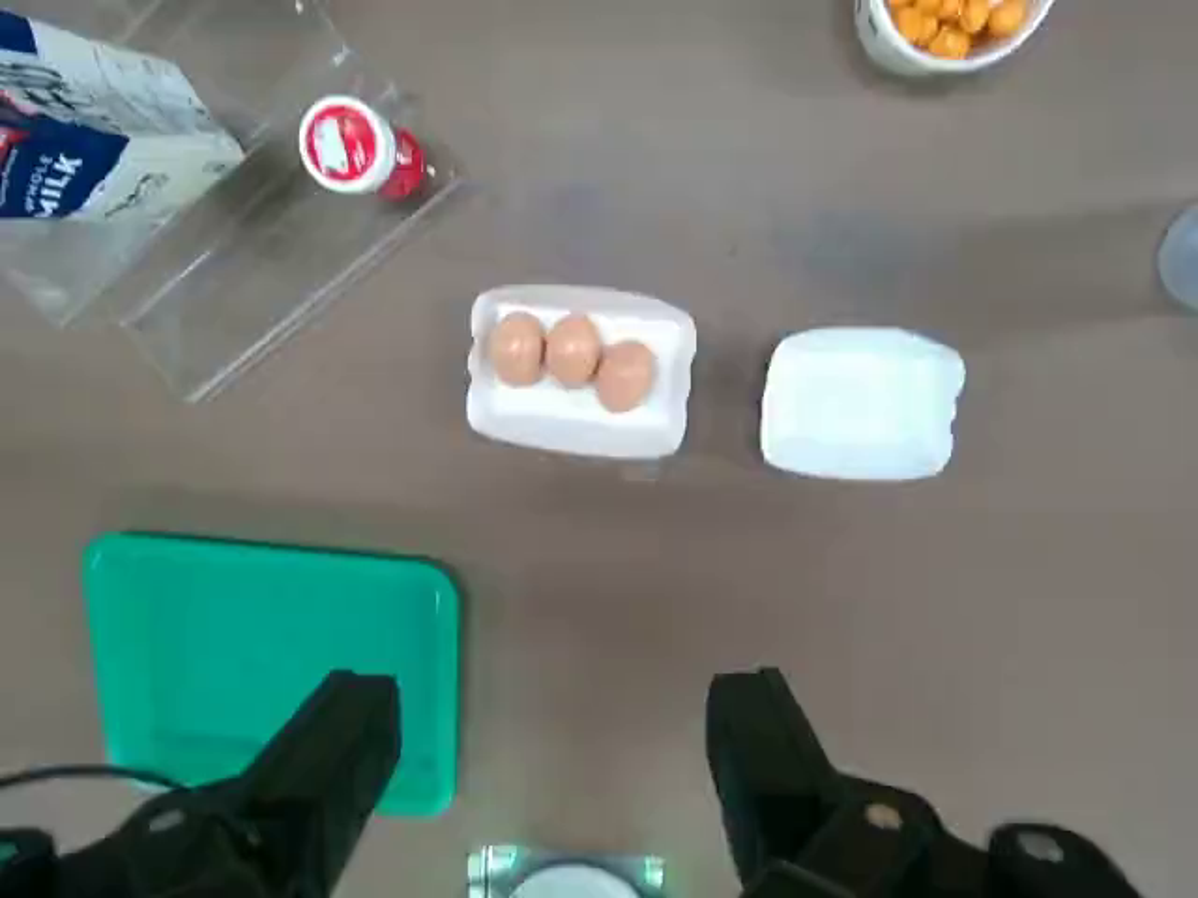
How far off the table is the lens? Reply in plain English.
The camera is at 22.9 in.
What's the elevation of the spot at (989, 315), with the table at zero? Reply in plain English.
Its height is 0.0 in.
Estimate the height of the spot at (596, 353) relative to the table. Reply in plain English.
It's 1.2 in up.
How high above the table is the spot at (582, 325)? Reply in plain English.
It's 1.1 in up.
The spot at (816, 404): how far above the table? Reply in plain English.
It's 0.6 in up.
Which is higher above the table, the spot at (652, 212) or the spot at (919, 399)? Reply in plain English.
The spot at (919, 399) is higher.
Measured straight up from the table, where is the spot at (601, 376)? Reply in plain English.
Its height is 1.3 in.
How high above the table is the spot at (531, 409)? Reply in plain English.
Its height is 0.8 in.
